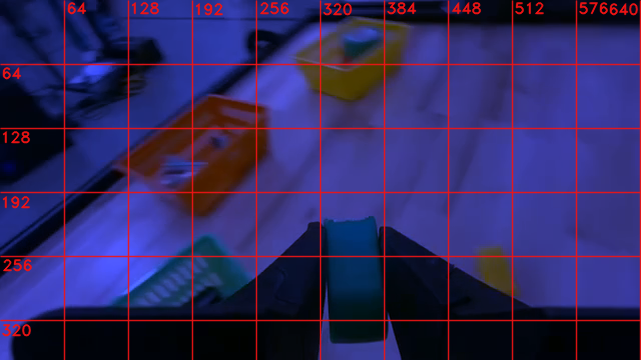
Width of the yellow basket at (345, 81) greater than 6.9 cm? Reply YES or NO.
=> YES
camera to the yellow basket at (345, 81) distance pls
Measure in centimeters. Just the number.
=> 43.6
